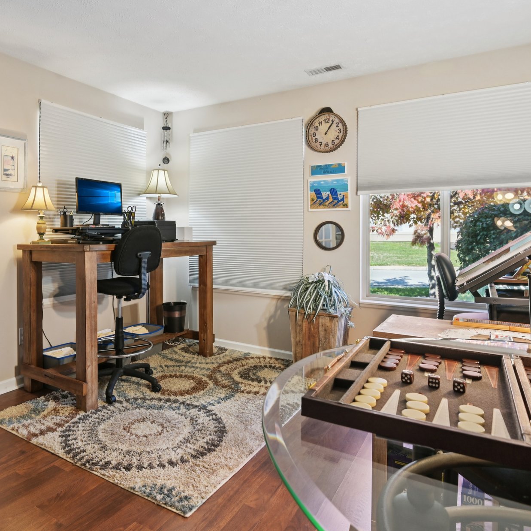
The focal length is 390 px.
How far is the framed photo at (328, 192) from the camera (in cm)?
333.2
